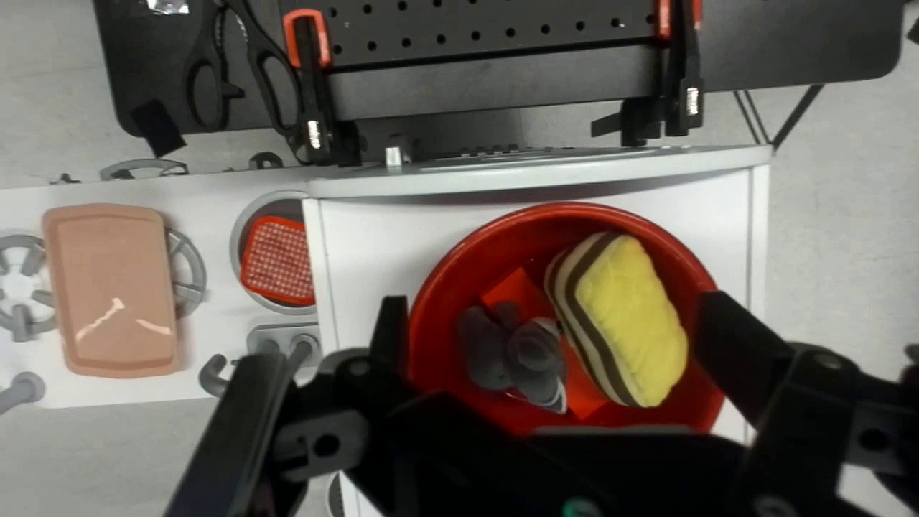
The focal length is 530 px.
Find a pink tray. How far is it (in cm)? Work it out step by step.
Pixel: (111, 287)
Endpoints: (100, 203), (124, 378)
Apparent size = sqrt((124 - 100)**2 + (378 - 203)**2) = 177 px
Real size ~ 22.7 cm
Distance = focal length * real size / apparent size = 530 * 22.7 / 177 = 68.0 cm
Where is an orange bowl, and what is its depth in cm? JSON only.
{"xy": [566, 210], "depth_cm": 24.1}
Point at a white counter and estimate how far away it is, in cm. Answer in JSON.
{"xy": [358, 252], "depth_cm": 29.7}
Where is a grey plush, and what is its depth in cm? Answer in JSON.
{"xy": [520, 352], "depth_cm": 25.2}
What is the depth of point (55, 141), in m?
1.107
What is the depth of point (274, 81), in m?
0.401
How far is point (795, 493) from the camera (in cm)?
7.3
